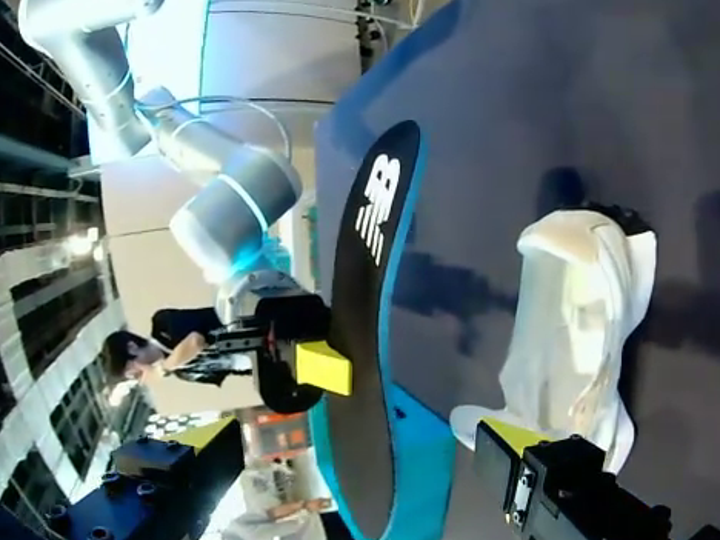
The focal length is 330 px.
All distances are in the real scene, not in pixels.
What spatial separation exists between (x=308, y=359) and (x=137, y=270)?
2.186 meters

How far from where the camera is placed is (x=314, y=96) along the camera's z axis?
2.046 m

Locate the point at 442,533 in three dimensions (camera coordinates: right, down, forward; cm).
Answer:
(15.7, 48.8, 44.8)

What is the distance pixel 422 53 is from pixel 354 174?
1.075ft

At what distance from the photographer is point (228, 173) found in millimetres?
379

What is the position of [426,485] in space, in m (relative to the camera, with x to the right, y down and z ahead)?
(0.104, 0.329, 0.414)

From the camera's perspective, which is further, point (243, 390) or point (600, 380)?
point (243, 390)

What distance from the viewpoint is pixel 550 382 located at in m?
0.222

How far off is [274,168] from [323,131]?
0.567 metres

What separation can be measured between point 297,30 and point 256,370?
2.485 metres

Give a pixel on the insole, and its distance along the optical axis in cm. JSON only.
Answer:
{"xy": [366, 340], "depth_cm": 15.5}

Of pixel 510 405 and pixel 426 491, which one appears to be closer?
pixel 510 405

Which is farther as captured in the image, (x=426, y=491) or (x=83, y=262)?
(x=83, y=262)

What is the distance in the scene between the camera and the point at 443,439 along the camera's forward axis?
0.417 m

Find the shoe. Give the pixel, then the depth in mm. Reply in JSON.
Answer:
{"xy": [571, 326], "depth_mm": 198}

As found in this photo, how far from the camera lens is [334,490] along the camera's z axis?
63.6 centimetres

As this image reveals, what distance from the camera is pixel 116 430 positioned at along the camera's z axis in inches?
204.65

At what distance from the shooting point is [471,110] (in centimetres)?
36.2

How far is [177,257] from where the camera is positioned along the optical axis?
6.347 feet
